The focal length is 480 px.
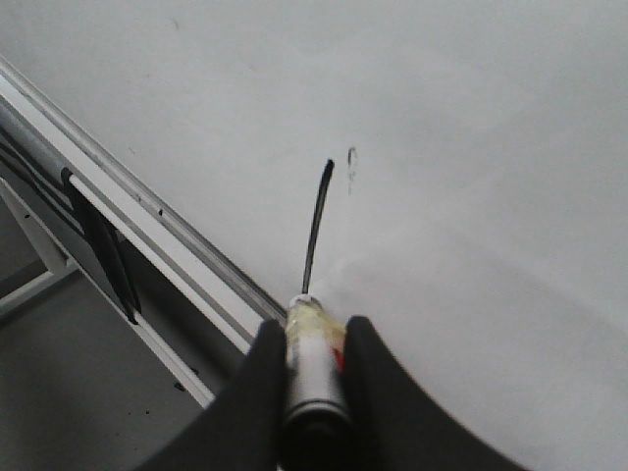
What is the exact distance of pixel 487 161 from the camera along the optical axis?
111 millimetres

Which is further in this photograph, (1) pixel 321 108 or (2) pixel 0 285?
(2) pixel 0 285

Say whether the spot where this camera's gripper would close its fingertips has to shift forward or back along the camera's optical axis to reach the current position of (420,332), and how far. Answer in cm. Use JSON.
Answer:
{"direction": "forward", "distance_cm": 5.1}

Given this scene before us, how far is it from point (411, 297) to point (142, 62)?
0.479ft

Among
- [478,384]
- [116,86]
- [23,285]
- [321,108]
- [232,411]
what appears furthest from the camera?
[23,285]

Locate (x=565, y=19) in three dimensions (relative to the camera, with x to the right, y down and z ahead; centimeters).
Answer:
(4.3, -3.6, 8.4)

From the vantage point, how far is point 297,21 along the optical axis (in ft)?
0.421

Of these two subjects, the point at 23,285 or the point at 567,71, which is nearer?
the point at 567,71

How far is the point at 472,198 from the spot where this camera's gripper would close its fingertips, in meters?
0.054

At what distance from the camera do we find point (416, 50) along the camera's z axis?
0.108 m

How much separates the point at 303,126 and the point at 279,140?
16 mm

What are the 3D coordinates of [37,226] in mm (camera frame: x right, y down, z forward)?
(-592, 2, 1026)

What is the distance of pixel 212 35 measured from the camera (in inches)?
6.23

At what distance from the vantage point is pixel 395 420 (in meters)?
0.072

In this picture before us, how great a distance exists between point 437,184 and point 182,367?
0.542m

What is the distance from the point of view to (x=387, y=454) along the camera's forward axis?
63mm

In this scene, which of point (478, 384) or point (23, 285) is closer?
point (478, 384)

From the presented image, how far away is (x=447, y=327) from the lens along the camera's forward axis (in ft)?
0.511

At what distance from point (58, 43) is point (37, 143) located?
0.790 ft

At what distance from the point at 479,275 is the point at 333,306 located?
8.5 cm

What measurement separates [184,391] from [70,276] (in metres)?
0.448

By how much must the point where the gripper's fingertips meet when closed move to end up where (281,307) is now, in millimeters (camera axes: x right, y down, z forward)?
(-19, 10, 129)

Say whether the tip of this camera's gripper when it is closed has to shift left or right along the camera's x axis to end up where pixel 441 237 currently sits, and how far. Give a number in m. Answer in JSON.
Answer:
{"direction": "right", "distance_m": 0.034}

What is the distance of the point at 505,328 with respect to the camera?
137mm

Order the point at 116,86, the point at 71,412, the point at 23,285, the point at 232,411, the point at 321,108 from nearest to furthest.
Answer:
1. the point at 232,411
2. the point at 321,108
3. the point at 116,86
4. the point at 71,412
5. the point at 23,285

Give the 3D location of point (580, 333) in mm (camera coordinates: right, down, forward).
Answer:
(65, 27, 119)

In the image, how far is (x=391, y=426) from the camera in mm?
70
